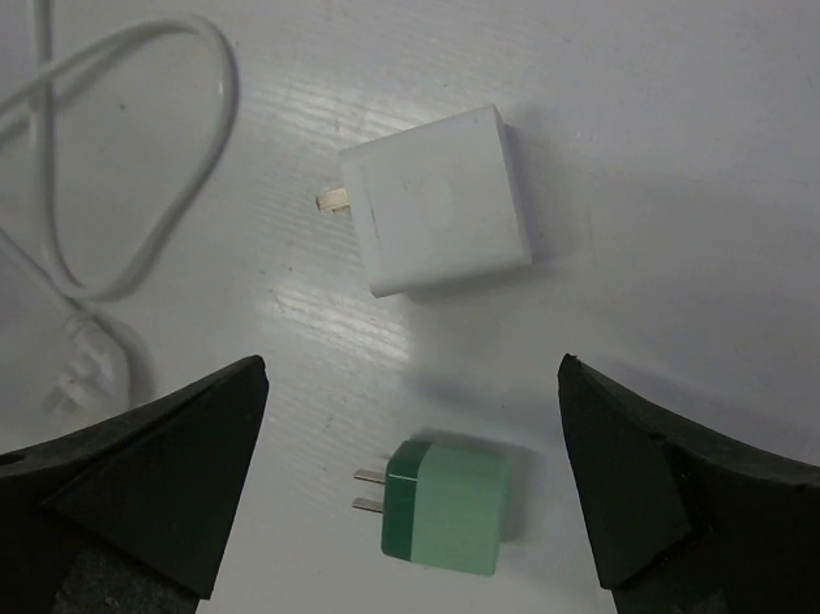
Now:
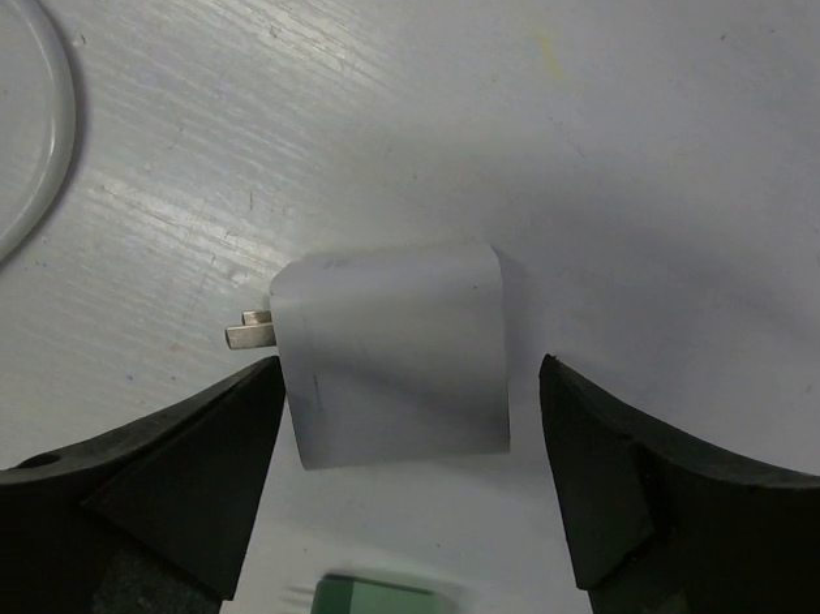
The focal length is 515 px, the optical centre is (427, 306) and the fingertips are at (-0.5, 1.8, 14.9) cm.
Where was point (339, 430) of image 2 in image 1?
[392, 254]
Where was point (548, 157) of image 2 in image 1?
[541, 48]
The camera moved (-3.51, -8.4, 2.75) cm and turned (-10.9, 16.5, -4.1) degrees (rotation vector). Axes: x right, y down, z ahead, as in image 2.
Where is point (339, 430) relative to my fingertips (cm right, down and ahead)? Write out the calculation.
Match in image 1: (392, 254)
Lens distortion: small
Corrected for the turn = (392, 254) rotated by (10.9, -16.5, 4.1) degrees = (239, 136)
Shift in y = 136 - 430 = -294 px
Pixels from centre = 136 - 306 = -170 px
Depth = (focal length * move down - pixels from centre * move ahead) / shift = (515 * (-8.4) - (-170) * 2.75) / (-294) = (-4326 - (-467.5)) / (-294) = -3858.5 / (-294) = 13.1 cm
Right of the camera = (x - centre x) * depth / focal length = (339 - 427) * 13.1 / 515 = -2.2 cm
Down from the camera = (y - centre y) * depth / focal length = (430 - 306) * 13.1 / 515 = 3.2 cm
From the fingertips = (right, down, depth) - fingertips = (-2.2, 3.2, 13.1) - (-0.5, 1.8, 14.9) = (-1.7, 1.4, -1.8) cm
If I closed now, would that point be between the fingertips? yes
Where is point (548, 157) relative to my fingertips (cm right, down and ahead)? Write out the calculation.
Match in image 1: (541, 48)
Lens distortion: small
Corrected for the turn = (541, 48) rotated by (10.9, -16.5, 4.1) degrees = (419, -75)
Shift in y = -75 - 157 = -232 px
Pixels from centre = -75 - 306 = -381 px
Depth = (focal length * move down - pixels from centre * move ahead) / shift = (515 * (-8.4) - (-381) * 2.75) / (-232) = (-4326 - (-1047.75)) / (-232) = -3278.25 / (-232) = 14.1 cm
Right of the camera = (x - centre x) * depth / focal length = (548 - 427) * 14.1 / 515 = 3.3 cm
Down from the camera = (y - centre y) * depth / focal length = (157 - 306) * 14.1 / 515 = -4.1 cm
From the fingertips = (right, down, depth) - fingertips = (3.3, -4.1, 14.1) - (-0.5, 1.8, 14.9) = (3.8, -5.9, -0.8) cm
If I closed now, would that point be between the fingertips? no
